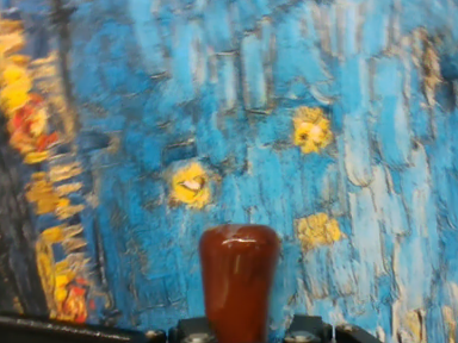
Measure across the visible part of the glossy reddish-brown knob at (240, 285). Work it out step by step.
Physical span ≈ 2.8 cm
Edges: (204, 285), (271, 285)
Span in the image = 271 - 204 = 67 px
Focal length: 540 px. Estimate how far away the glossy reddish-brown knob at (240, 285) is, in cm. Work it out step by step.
Distance = focal length × physical span / span in the image = 540 × 2.8 / 67 = 22.6 cm
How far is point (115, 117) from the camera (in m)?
0.295
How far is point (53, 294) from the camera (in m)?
0.304
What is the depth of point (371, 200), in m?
0.289
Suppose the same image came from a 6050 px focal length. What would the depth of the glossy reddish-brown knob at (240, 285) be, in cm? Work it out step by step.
Distance = focal length × physical span / span in the image = 6050 × 2.8 / 67 = 252.8 cm
